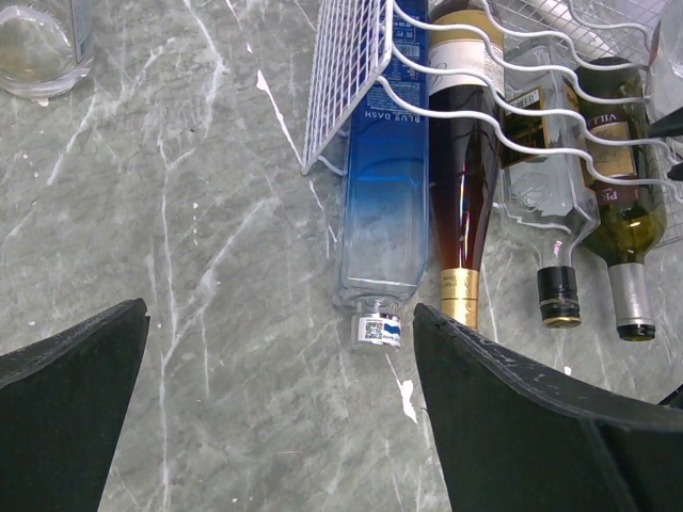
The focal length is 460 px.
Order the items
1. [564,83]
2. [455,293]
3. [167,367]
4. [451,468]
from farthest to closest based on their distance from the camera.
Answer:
[564,83]
[455,293]
[167,367]
[451,468]

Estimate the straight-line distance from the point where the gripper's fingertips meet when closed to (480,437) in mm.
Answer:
73

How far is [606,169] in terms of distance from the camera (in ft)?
1.507

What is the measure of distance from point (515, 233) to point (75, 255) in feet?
1.302

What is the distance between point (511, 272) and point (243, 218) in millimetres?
264

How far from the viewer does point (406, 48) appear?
382 millimetres

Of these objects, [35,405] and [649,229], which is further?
[649,229]

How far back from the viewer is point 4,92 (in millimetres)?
310

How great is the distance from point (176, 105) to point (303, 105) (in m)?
0.114

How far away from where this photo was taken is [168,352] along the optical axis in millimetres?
305

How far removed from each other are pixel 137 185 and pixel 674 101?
1.344 feet

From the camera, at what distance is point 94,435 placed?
106 mm

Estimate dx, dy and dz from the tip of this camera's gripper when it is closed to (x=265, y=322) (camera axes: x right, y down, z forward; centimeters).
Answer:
(-3.7, 3.1, 19.3)

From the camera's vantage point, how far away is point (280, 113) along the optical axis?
0.404 metres

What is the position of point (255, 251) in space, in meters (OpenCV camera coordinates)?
(-0.067, -0.004, 0.355)

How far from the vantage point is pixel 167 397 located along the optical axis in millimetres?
296

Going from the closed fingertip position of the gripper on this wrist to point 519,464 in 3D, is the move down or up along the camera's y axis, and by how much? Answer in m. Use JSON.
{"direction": "down", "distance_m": 0.017}

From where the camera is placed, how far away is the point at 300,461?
0.321 metres

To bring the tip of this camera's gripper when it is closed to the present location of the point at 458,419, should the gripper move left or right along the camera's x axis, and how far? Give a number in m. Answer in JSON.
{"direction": "right", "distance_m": 0.048}

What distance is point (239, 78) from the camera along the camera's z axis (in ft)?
1.305

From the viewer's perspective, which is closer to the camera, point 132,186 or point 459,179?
point 132,186

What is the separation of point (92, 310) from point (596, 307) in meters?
0.469

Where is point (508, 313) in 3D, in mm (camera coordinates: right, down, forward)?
(153, 53, 442)

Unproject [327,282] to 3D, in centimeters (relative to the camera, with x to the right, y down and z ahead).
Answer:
(-1.2, 2.1, 37.2)

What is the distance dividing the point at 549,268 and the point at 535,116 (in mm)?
140

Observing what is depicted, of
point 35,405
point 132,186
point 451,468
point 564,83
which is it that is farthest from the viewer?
point 564,83
